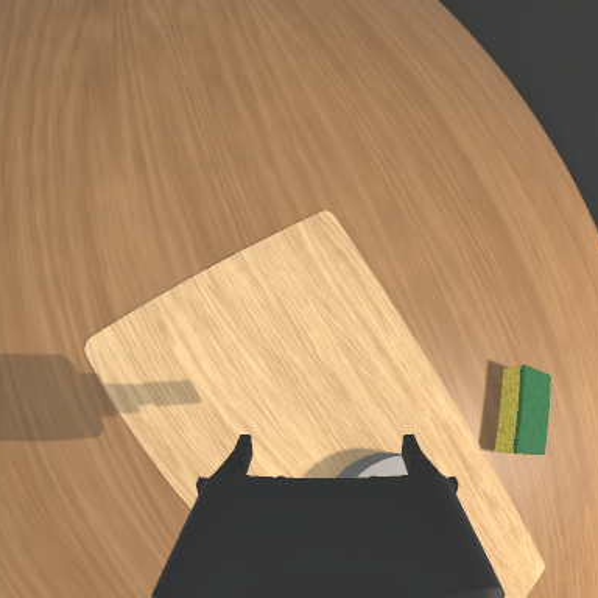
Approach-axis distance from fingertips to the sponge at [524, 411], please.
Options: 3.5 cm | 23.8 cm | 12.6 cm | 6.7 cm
12.6 cm
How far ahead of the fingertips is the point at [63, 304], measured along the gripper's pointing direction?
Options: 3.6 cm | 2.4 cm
3.6 cm
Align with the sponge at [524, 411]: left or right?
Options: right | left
right
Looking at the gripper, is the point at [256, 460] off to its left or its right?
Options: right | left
left
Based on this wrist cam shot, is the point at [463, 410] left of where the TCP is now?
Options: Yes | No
No
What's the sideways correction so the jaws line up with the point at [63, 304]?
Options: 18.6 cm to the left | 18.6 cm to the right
18.6 cm to the left
